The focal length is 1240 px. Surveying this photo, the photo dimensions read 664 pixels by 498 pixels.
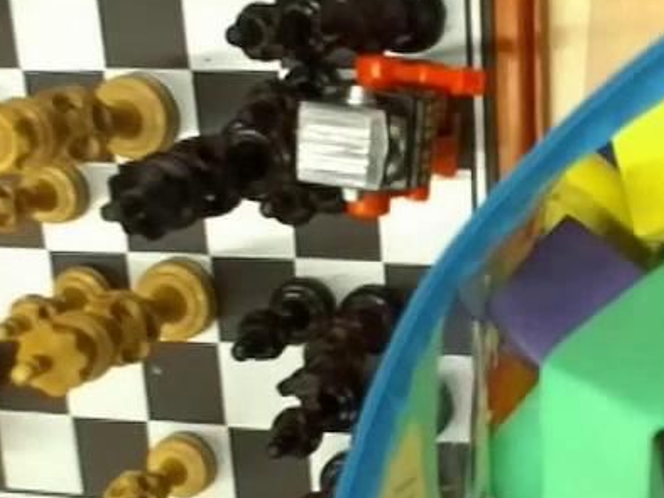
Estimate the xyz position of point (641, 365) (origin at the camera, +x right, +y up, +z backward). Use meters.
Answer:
(0.044, -0.017, -0.174)

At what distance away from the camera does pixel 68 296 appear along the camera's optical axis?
0.57 metres

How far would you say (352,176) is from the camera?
1.370 ft

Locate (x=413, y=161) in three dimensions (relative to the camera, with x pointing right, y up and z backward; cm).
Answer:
(2.9, 3.1, -44.2)

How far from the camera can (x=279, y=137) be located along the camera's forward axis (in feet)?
1.56

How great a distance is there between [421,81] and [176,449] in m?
0.22

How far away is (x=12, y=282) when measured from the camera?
59.5cm

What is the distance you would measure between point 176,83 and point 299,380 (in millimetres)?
161

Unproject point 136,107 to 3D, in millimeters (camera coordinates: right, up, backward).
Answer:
(-78, 57, -540)

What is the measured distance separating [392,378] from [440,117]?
262 millimetres

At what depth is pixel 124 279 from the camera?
1.879 feet

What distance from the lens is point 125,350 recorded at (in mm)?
507

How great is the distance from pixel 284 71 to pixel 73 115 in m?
0.09

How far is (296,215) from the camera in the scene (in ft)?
1.57

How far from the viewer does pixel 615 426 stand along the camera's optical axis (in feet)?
0.55

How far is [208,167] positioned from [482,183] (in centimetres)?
11.0

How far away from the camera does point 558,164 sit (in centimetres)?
23.2
